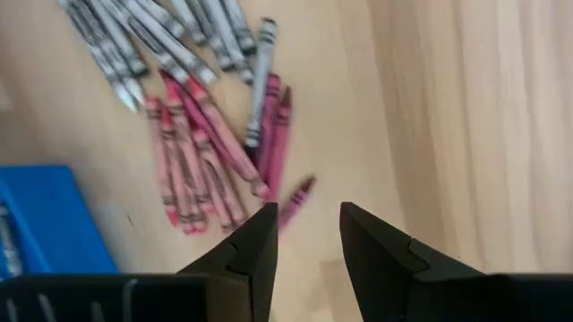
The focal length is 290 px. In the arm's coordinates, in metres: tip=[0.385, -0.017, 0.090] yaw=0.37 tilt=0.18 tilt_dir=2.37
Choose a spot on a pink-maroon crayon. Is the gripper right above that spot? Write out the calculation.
Pink-maroon crayon: at (273, 80)
Spot straight below the gripper: (309, 163)
Gap right in the picture ≈ -0.024 m
Gap up in the picture ≈ 0.055 m
Picture right, in the arm's axes = (cos(yaw), sin(yaw)) = (cos(0.37), sin(0.37)) = (0.932, 0.362)
Picture up, in the arm's axes = (-sin(yaw), cos(yaw)) = (-0.362, 0.932)
Move = gap right × picture right + gap up × picture up = -0.024 × (0.932, 0.362) + 0.055 × (-0.362, 0.932) = (-0.042, 0.043) m
New position = tip + move = (0.385, -0.017) + (-0.042, 0.043) = (0.343, 0.026) m
Distance to move = √((-0.042)² + 0.043²) = 0.060 m
Lined up (within 0.02 m)? 0.060 ≥ 0.02, so no
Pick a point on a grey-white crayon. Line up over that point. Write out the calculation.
Grey-white crayon: at (269, 29)
Spot straight below the gripper: (309, 163)
Gap right in the picture ≈ -0.026 m
Gap up in the picture ≈ 0.085 m
Picture right, in the arm's axes = (cos(yaw), sin(yaw)) = (cos(0.37), sin(0.37)) = (0.932, 0.362)
Picture up, in the arm's axes = (-sin(yaw), cos(yaw)) = (-0.362, 0.932)
Move = gap right × picture right + gap up × picture up = -0.026 × (0.932, 0.362) + 0.085 × (-0.362, 0.932) = (-0.055, 0.070) m
New position = tip + move = (0.385, -0.017) + (-0.055, 0.070) = (0.330, 0.053) m
Distance to move = √((-0.055)² + 0.070²) = 0.089 m
Already lined up (within 0.02 m)? 0.089 ≥ 0.02, so no
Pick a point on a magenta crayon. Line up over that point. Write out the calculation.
Magenta crayon: at (247, 171)
Spot straight below the gripper: (309, 163)
Gap right in the picture ≈ -0.041 m
Gap up in the picture ≈ -0.003 m
Picture right, in the arm's axes = (cos(yaw), sin(yaw)) = (cos(0.37), sin(0.37)) = (0.932, 0.362)
Picture up, in the arm's axes = (-sin(yaw), cos(yaw)) = (-0.362, 0.932)
Move = gap right × picture right + gap up × picture up = -0.041 × (0.932, 0.362) + (-0.003) × (-0.362, 0.932) = (-0.037, -0.018) m
New position = tip + move = (0.385, -0.017) + (-0.037, -0.018) = (0.348, -0.035) m
Distance to move = √((-0.037)² + (-0.018)²) = 0.041 m
Already lined up (within 0.02 m)? 0.041 ≥ 0.02, so no
